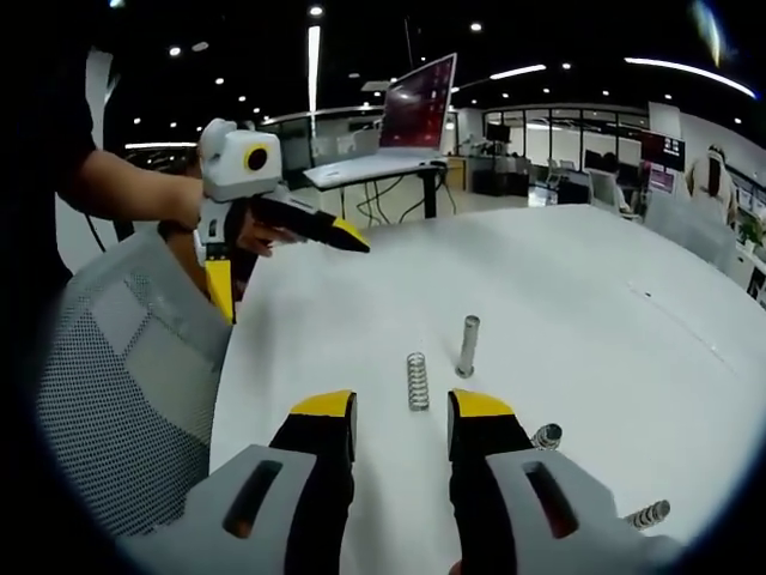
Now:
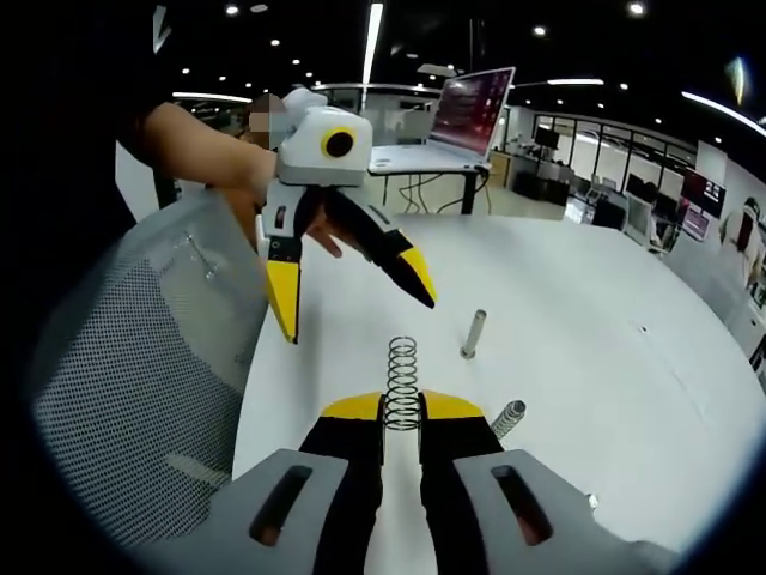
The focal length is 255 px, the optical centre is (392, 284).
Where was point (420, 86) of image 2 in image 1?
[366, 105]
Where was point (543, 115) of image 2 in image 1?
[491, 112]
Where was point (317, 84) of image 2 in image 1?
[266, 119]
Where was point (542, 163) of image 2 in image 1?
[498, 158]
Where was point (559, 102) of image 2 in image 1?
[505, 96]
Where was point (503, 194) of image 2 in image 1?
[465, 196]
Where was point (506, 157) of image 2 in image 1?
[461, 160]
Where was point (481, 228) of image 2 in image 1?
[449, 228]
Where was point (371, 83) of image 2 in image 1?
[318, 109]
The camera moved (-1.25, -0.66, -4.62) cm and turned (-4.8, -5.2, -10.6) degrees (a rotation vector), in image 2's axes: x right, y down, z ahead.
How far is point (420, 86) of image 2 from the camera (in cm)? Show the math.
Match in image 1: (366, 105)
Lens distortion: too large to triangulate
Depth by eye ~ 421.4 cm
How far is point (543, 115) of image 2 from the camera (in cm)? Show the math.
Match in image 1: (491, 112)
Lens distortion: too large to triangulate
Depth by eye ~ 409.1 cm
